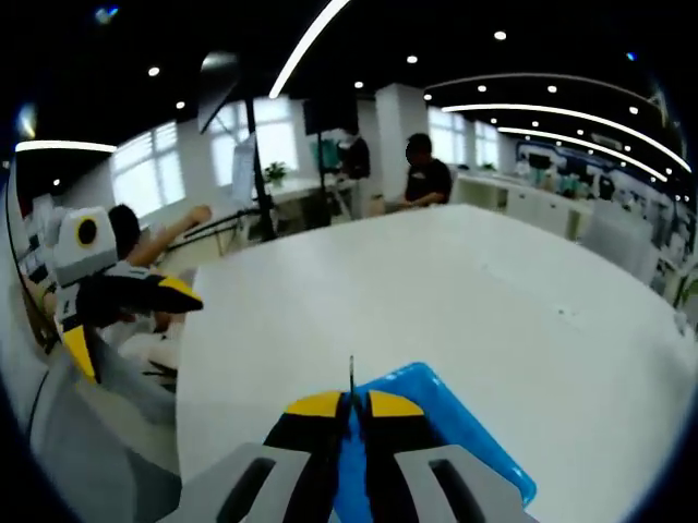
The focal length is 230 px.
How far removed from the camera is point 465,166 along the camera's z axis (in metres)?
4.45

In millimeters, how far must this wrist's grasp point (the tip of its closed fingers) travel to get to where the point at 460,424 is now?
100

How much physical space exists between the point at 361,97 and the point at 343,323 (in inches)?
180.13

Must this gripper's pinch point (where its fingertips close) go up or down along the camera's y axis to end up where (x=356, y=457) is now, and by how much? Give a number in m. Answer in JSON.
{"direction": "down", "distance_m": 0.093}

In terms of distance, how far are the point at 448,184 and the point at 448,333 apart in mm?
1721

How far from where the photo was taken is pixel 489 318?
0.31 meters

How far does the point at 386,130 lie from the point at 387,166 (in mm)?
641

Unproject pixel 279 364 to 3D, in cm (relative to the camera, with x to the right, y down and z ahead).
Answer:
(-9.1, 10.8, 26.8)

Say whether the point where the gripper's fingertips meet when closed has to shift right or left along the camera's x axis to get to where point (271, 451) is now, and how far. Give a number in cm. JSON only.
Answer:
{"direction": "left", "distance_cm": 2.7}

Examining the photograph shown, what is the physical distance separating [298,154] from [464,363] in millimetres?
4004

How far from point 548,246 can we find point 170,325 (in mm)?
1269

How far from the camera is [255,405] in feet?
0.70

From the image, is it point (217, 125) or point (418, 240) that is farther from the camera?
point (217, 125)

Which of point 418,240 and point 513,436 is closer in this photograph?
point 513,436

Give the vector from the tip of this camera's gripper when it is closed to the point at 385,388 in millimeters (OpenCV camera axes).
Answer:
(25, 35, 62)

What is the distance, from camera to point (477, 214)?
866 millimetres

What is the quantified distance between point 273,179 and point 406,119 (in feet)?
7.30

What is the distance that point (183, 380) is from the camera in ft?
0.76

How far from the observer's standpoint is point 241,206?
2.285 feet

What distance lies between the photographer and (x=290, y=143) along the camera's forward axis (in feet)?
10.79

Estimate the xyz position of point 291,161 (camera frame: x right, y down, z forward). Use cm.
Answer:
(-101.2, -196.8, 343.2)

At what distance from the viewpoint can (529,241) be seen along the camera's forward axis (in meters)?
0.58

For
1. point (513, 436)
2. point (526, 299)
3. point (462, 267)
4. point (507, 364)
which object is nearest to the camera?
point (513, 436)

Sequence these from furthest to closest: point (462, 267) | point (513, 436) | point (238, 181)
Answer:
point (238, 181) → point (462, 267) → point (513, 436)

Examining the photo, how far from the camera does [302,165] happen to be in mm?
3523

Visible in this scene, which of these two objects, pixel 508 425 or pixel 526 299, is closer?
pixel 508 425

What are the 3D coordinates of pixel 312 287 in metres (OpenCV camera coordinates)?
(-0.074, 0.015, 0.429)
